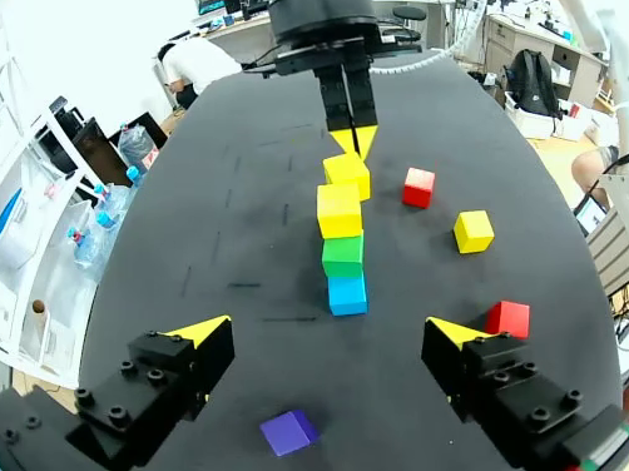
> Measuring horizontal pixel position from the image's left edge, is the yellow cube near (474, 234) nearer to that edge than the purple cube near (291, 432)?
no
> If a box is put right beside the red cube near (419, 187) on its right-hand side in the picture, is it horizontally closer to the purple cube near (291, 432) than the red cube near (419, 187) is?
no
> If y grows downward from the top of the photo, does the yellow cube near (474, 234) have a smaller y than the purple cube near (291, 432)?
yes
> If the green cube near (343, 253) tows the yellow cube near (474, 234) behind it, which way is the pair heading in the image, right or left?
left
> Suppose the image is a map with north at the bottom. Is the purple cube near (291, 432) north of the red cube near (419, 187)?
yes
